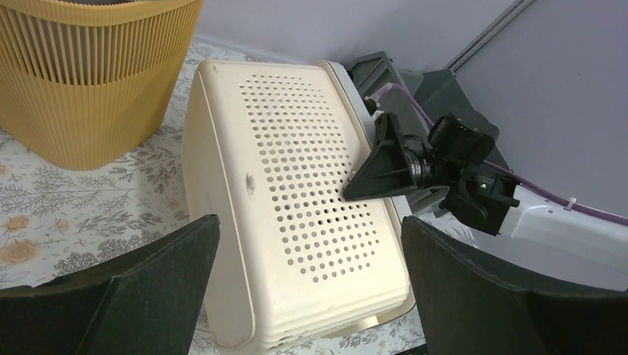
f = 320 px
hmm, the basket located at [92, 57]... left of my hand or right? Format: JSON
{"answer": "left"}
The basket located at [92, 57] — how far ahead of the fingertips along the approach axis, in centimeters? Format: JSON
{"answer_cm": 20.2}
